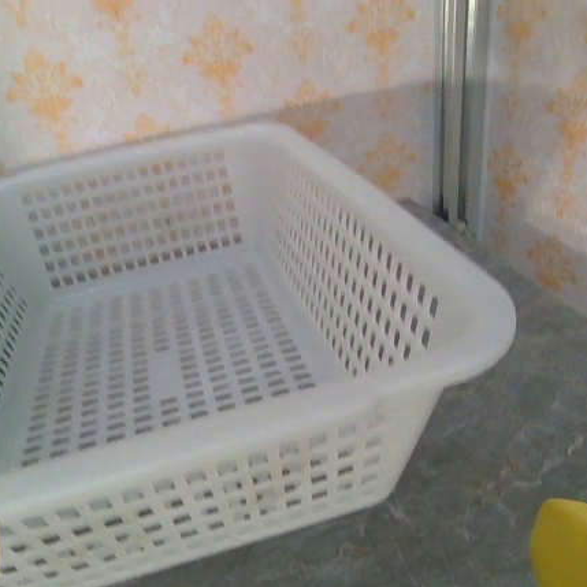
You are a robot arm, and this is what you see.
the white basket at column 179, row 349 forward separation from fingertips along the approach axis = 24.5 cm
left/right shift for the white basket = left: 5.6 cm
